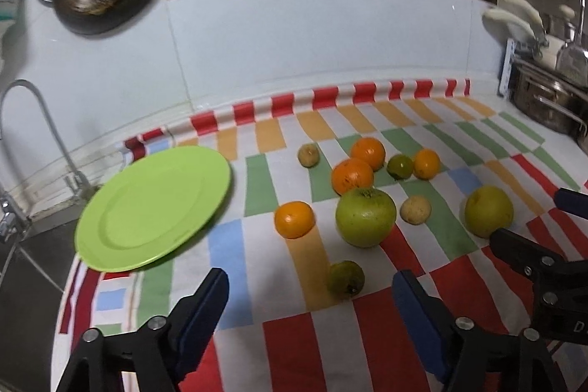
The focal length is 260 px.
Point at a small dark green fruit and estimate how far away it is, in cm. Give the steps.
Location: (345, 278)
Edge pixels: (327, 284), (364, 274)
Span in pixels = √((364 − 327)² + (284 − 274)²) = 38 px
True span ≈ 2.7 cm
Depth = focal length × true span ÷ span in pixels = 260 × 2.7 ÷ 38 = 18.5 cm
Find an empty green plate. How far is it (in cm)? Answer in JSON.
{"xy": [152, 204], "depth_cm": 27.0}
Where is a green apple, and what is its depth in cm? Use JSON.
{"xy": [366, 216], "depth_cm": 18.8}
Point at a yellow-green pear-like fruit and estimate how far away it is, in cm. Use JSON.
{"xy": [488, 211], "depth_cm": 18.3}
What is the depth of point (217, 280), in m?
0.100
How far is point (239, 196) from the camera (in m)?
0.273
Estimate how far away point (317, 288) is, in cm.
18.8
